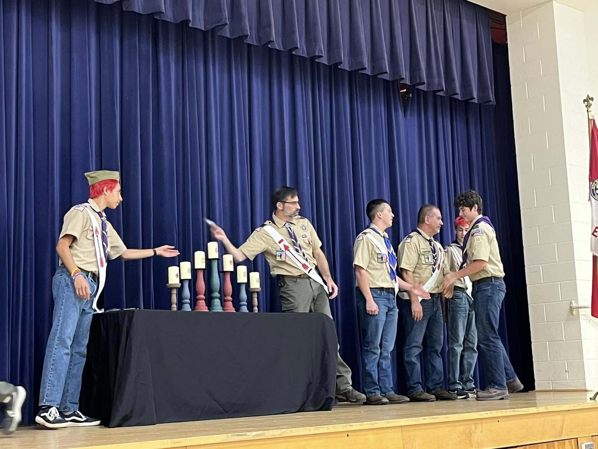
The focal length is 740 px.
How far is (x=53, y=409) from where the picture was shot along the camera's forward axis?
11.9 feet

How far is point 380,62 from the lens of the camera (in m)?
5.86

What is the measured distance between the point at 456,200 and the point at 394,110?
1.39 m

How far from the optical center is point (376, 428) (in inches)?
122

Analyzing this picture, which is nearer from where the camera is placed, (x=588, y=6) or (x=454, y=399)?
(x=454, y=399)

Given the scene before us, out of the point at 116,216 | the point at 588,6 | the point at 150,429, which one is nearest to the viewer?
the point at 150,429

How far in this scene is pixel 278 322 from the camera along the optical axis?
4141 mm

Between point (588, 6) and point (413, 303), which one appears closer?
point (413, 303)

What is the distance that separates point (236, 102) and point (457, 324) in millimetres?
2299

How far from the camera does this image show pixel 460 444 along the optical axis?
3412 millimetres

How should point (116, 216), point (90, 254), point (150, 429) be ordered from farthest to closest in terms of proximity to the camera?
point (116, 216)
point (90, 254)
point (150, 429)

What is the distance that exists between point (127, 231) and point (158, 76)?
43.1 inches

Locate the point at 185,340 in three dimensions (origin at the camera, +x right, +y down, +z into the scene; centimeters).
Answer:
(-58, 59, 375)

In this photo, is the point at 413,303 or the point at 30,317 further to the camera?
the point at 413,303

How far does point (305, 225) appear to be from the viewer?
5.02 metres

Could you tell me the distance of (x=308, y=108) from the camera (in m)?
5.75

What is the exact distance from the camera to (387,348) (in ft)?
16.7

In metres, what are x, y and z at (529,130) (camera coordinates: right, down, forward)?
(2.10, -0.85, 6.70)

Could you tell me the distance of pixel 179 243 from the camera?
4910 millimetres

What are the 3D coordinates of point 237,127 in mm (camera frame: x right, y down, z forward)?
(-442, -700, 5297)

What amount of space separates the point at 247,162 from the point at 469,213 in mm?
1612

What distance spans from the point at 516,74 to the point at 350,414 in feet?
14.0

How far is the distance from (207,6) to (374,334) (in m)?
2.47
